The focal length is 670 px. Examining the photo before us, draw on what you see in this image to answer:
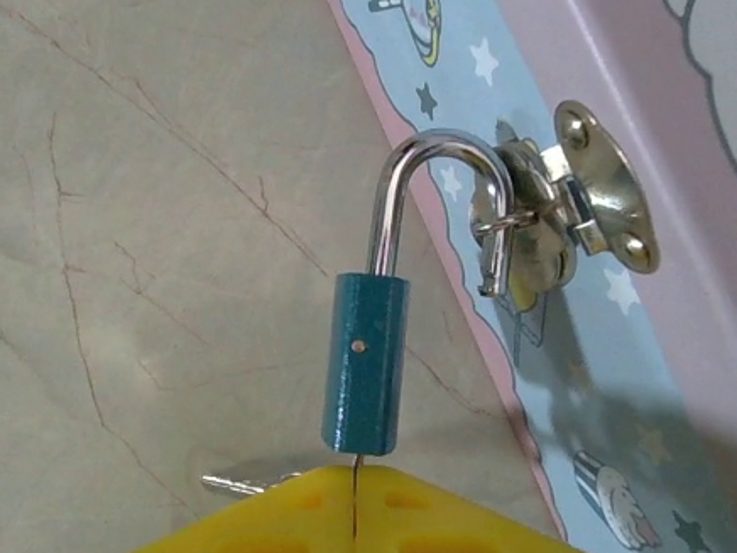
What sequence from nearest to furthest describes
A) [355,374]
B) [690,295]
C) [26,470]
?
1. [690,295]
2. [355,374]
3. [26,470]

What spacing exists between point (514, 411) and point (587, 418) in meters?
0.033

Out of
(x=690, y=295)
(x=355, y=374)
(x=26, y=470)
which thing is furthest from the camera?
(x=26, y=470)

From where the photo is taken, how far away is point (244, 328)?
0.131m

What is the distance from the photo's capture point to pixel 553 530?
141 millimetres

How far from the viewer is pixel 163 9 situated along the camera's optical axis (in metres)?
0.134

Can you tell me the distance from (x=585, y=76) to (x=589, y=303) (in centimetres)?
3.2

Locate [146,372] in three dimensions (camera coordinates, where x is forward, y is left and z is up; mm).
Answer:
(126, 42, -18)

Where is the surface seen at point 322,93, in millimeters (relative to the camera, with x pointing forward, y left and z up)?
(140, 10, 39)

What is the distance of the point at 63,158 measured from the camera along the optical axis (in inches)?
4.98

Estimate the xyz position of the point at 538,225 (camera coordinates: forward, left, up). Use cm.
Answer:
(9.1, -2.3, 0.7)

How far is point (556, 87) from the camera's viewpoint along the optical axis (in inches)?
2.87

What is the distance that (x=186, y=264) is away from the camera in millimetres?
130

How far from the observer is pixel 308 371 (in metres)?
0.133

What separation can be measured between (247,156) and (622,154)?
8.5 cm

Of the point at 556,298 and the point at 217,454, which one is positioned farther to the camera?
the point at 217,454

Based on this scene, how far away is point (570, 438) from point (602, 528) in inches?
0.68

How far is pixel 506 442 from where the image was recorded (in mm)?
141

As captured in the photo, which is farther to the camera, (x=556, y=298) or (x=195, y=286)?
(x=195, y=286)

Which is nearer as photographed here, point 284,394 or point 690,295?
point 690,295

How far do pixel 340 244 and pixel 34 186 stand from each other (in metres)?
0.061

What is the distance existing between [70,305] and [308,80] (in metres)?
0.066

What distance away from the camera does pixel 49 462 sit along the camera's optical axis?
0.394 feet
